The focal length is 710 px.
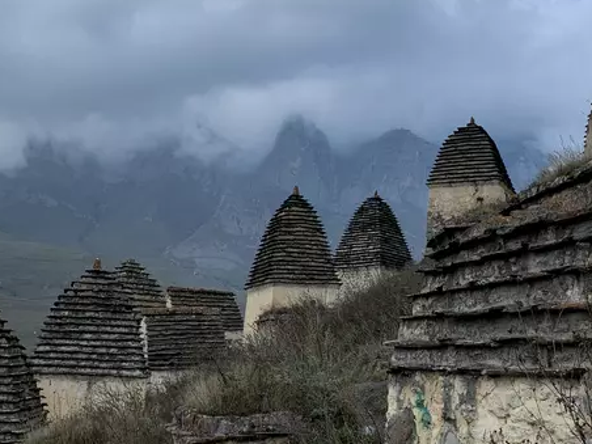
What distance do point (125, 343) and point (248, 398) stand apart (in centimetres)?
798

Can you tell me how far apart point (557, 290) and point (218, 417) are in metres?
5.05

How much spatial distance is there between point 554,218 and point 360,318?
13.0 meters

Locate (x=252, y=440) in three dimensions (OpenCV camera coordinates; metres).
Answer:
(-0.53, 2.65, 8.56)

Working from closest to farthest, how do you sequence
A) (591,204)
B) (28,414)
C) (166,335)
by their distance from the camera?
(591,204) < (28,414) < (166,335)

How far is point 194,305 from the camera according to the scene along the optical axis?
89.9 feet

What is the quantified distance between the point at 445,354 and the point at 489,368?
67 centimetres

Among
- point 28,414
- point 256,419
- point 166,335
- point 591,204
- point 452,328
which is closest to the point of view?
point 591,204

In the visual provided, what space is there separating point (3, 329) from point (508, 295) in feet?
37.0

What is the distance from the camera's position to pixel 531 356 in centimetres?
484

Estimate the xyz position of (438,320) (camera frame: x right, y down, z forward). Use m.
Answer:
(1.23, 0.85, 6.18)

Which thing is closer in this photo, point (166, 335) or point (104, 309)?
point (104, 309)

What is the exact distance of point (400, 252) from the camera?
29.6 m

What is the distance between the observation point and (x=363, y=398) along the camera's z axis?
9269 millimetres

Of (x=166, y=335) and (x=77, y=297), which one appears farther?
(x=166, y=335)

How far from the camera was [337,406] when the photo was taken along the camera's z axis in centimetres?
904

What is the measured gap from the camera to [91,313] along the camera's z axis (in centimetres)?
1658

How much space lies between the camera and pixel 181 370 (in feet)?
70.4

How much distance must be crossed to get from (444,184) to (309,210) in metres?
4.92

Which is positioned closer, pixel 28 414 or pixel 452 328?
pixel 452 328

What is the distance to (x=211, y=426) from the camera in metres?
8.55

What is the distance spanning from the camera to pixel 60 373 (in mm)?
15789

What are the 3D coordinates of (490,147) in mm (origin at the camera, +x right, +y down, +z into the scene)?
(7023, -2696, 25795)
